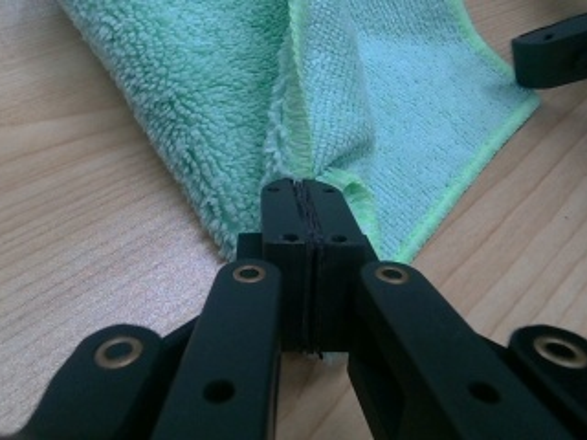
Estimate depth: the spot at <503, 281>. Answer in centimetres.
About 13.0 cm
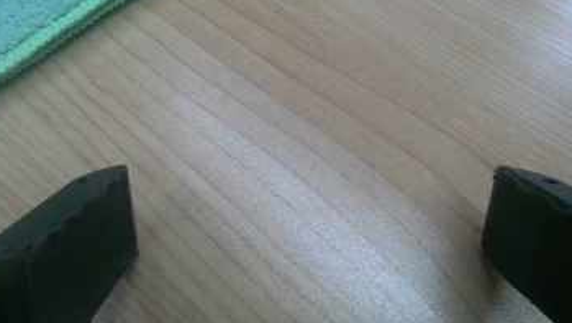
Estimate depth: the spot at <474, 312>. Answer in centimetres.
About 9.1 cm
